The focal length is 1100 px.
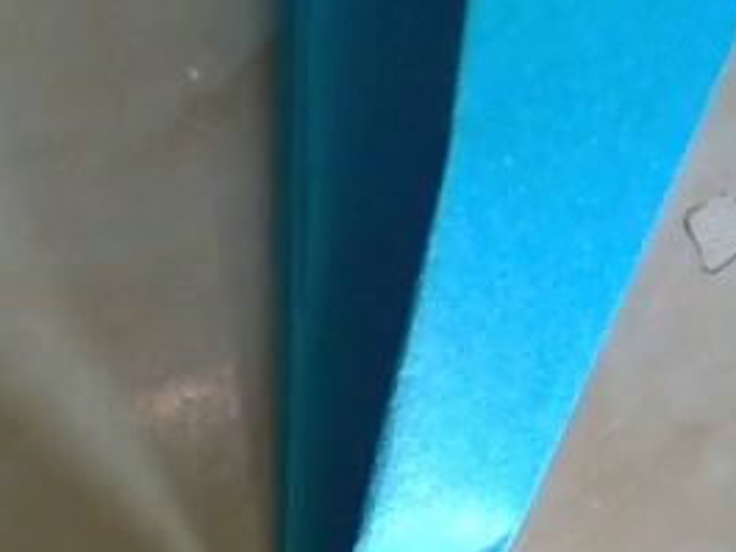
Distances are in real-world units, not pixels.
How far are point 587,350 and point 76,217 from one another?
0.143ft

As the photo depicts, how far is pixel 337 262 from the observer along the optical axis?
0.07 meters

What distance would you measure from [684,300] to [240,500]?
4.7cm

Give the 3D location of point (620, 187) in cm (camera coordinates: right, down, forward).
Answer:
(1.9, -0.7, 8.6)

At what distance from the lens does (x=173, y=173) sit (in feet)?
0.22

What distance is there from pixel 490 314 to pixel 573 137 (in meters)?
0.01

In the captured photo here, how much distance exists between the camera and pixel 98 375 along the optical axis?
2.68 inches

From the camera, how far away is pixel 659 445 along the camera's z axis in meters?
0.10

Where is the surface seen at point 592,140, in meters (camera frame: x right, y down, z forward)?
(0.017, -0.010, 0.083)

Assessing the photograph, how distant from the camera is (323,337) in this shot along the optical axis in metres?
0.08

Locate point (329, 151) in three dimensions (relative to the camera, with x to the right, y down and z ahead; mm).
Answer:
(-3, -8, 72)

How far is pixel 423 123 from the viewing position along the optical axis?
7.4 cm

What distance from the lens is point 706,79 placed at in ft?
0.29

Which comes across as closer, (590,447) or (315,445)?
(315,445)

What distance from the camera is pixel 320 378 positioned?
76 millimetres

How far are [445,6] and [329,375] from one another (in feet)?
0.08

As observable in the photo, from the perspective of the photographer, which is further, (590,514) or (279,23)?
(590,514)

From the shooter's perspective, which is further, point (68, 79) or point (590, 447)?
point (590, 447)

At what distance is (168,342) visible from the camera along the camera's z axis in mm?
71

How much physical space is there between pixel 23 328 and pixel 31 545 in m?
0.01
